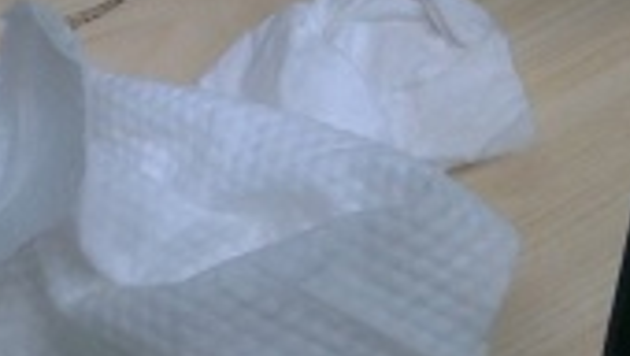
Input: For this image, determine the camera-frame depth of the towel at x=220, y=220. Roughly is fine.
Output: It's about 15 centimetres away.
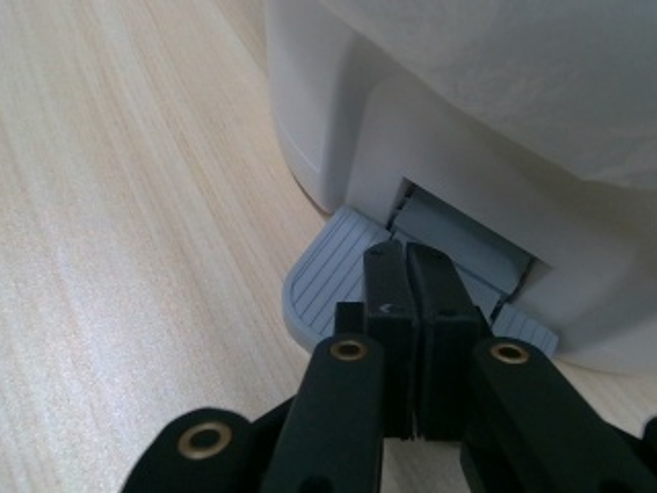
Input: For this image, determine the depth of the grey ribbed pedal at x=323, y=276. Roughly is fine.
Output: It's about 11 centimetres away.
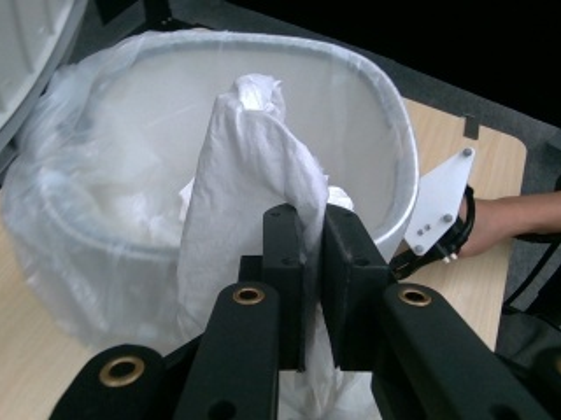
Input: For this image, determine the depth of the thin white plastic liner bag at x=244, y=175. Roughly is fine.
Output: It's about 12 centimetres away.
